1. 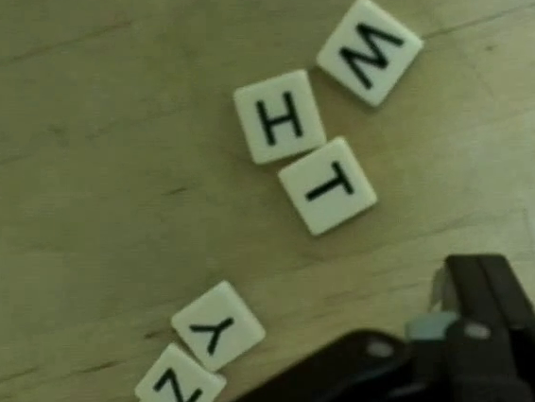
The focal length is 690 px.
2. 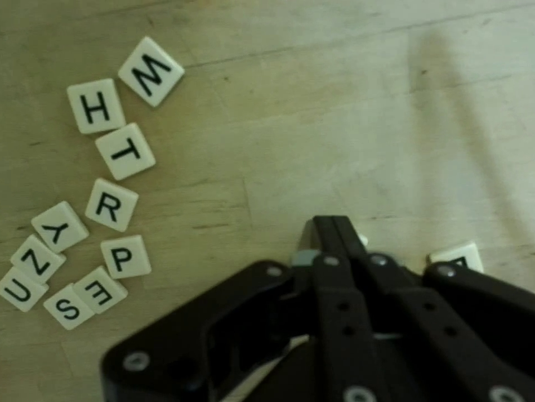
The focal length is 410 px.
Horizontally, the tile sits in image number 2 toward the left.
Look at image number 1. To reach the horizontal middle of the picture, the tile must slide left.
